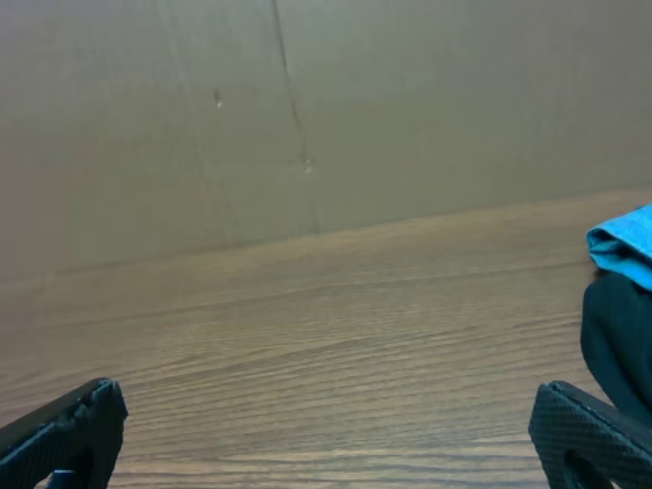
<question>Depth of the surface at x=582, y=266 from the viewer, in mm?</question>
<answer>approximately 439mm</answer>
<question>Distance from camera to the surface at x=356, y=275: does it exceed 200mm?</question>
<answer>yep</answer>
<question>Camera-to-surface at x=334, y=150 range, in mm?</question>
<answer>approximately 600mm</answer>
<question>What's the camera's distance to the surface at x=213, y=276, in mm?</question>
<answer>approximately 594mm</answer>
<question>If I'm looking through this camera, how far away is the surface at x=523, y=56, in mm?</question>
<answer>approximately 532mm</answer>
<question>Checking: how far is the surface at x=582, y=266 from the surface at x=213, y=276, in mm?</question>
<answer>approximately 437mm</answer>
<question>Where along the depth axis is the surface at x=165, y=291, counting from the camera, in mm?</question>
<answer>approximately 582mm</answer>
<question>How far is the surface at x=165, y=291 located from the surface at x=356, y=275, in mm?</question>
<answer>approximately 257mm</answer>
